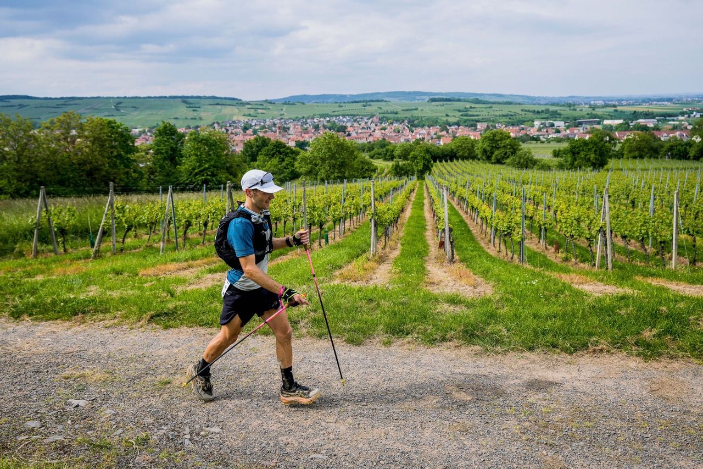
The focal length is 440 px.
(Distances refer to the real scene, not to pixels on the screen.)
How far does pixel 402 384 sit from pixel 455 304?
9.87 feet

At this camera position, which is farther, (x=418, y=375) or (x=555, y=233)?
(x=555, y=233)

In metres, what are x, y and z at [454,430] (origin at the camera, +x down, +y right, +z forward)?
(1.77, 0.93, 3.95)

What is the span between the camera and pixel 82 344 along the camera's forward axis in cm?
620

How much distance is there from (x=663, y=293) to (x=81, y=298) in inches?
415

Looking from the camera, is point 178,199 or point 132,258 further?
point 178,199

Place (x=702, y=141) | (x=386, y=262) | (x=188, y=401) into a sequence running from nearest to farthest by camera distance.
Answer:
(x=188, y=401), (x=386, y=262), (x=702, y=141)

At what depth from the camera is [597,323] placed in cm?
630

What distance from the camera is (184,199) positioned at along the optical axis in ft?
79.2

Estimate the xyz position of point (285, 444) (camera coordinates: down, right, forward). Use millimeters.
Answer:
(1813, -572, 3775)

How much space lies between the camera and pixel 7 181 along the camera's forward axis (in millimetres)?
31828

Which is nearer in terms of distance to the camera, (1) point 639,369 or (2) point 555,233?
(1) point 639,369

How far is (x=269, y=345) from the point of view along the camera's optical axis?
6.11 m

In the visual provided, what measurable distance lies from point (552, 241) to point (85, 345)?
16073 millimetres

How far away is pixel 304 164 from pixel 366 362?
70.2m

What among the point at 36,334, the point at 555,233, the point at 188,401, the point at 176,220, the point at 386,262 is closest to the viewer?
the point at 188,401

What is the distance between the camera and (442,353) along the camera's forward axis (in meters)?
5.86

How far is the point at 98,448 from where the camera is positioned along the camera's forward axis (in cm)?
370

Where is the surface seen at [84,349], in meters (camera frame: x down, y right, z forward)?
(1.58, -3.66, 5.99)

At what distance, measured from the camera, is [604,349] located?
18.9 feet

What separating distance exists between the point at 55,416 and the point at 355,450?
9.63 ft

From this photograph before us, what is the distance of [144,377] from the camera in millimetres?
5121

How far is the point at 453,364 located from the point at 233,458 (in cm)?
295
